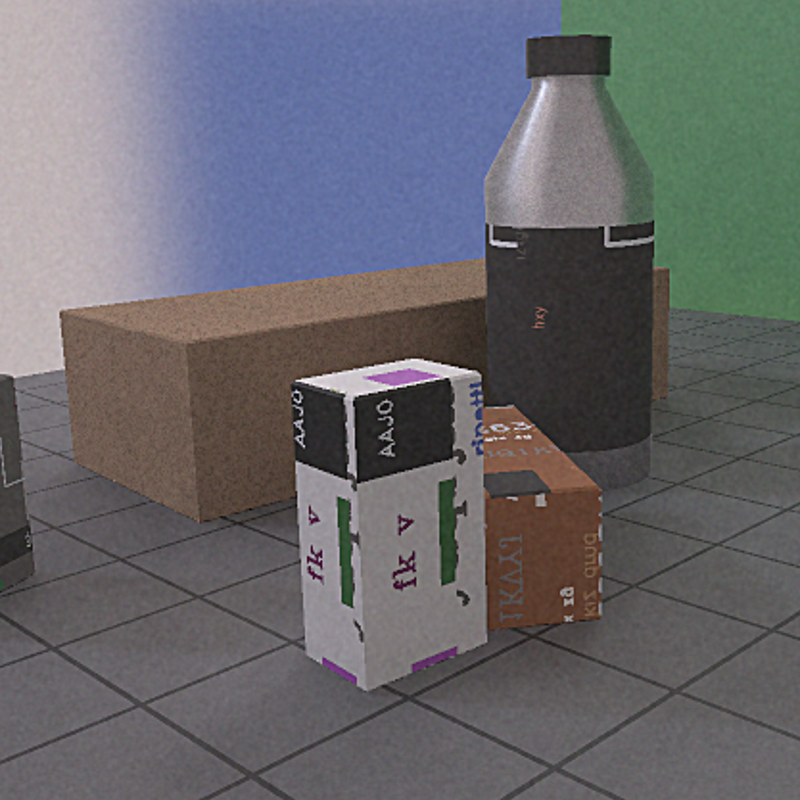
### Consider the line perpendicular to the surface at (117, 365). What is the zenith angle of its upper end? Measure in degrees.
90

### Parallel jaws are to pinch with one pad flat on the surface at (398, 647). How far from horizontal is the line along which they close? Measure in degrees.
0

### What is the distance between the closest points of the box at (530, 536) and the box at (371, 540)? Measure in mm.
5

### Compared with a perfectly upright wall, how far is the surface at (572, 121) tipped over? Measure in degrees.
29

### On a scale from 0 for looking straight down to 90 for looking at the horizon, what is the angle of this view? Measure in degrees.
77

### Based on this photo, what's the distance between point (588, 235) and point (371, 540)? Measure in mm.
165

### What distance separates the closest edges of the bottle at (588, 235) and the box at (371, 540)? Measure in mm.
110

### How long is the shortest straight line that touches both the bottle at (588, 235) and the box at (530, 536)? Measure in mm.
23

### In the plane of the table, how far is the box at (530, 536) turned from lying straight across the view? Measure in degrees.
82

